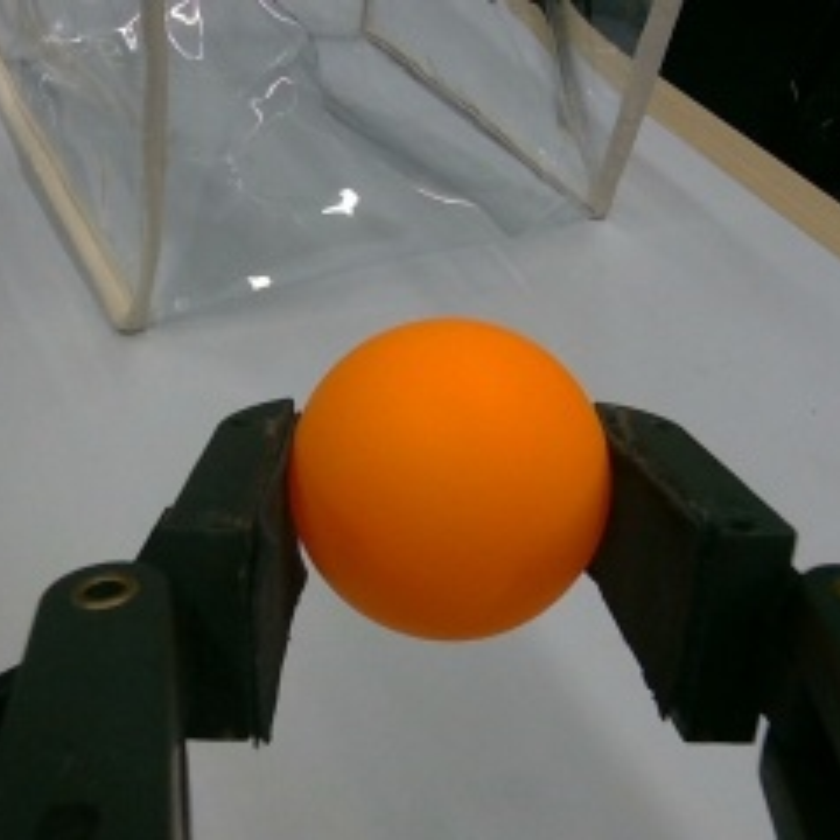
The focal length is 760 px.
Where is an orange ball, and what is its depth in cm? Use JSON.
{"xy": [449, 481], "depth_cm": 7.9}
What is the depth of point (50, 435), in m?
0.24
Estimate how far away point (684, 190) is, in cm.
40.6
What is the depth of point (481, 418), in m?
0.08
